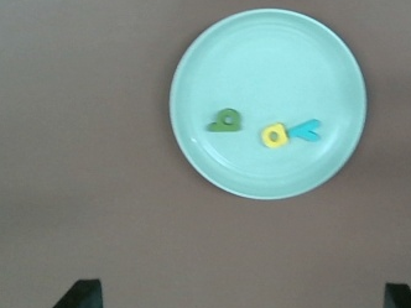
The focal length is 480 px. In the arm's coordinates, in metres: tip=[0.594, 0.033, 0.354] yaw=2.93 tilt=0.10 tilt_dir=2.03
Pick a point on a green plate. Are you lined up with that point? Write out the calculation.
Green plate: at (252, 62)
Spot straight below the gripper: (244, 111)
Offset right in the picture ≈ 0.010 m
Offset up in the picture ≈ 0.052 m
Picture right, in the arm's axes = (cos(yaw), sin(yaw)) = (cos(2.93), sin(2.93)) = (-0.978, 0.210)
Picture up, in the arm's axes = (-sin(yaw), cos(yaw)) = (-0.210, -0.978)
Move = offset right × picture right + offset up × picture up = 0.010 × (-0.978, 0.210) + 0.052 × (-0.210, -0.978) = (-0.021, -0.049) m
Target = tip + move = (0.594, 0.033) + (-0.021, -0.049) = (0.573, -0.016) m
Distance to move = √((-0.021)² + (-0.049)²) = 0.053 m
Lined up (within 0.02 m)? 0.053 ≥ 0.02, so no
